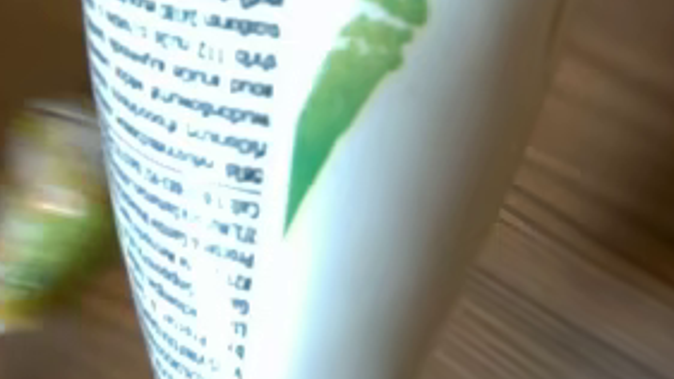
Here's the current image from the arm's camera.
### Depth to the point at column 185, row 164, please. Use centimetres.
Depth: 6.0 centimetres.

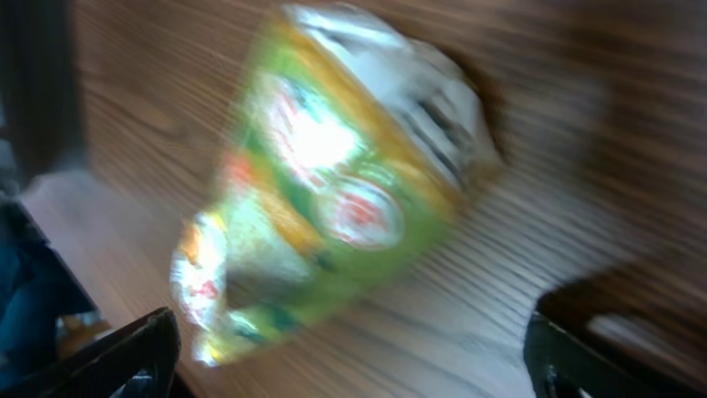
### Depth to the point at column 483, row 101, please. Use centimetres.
Depth: 9.3 centimetres.

